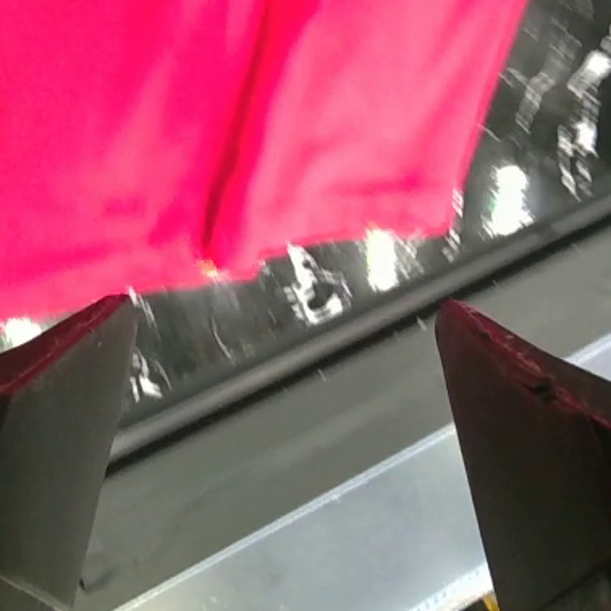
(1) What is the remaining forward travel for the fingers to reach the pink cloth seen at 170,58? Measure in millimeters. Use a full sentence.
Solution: Only counting the approach direction, the pink cloth seen at 170,58 is forward of the fingertip plane by 82 mm.
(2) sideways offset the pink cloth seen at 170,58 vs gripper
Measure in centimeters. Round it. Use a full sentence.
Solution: Seen from the wrist camera, the pink cloth seen at 170,58 is offset from the fingertips by 4 cm to the left.
